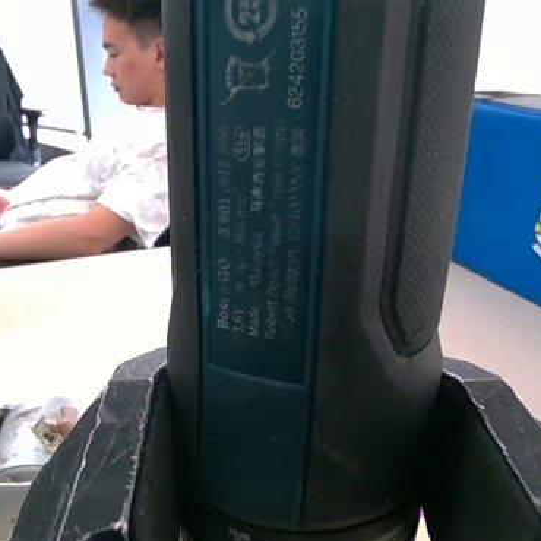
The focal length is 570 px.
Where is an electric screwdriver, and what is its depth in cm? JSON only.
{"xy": [322, 69], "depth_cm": 5.6}
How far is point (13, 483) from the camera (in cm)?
23.5
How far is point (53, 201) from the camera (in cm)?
130.7
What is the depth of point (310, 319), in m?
0.061
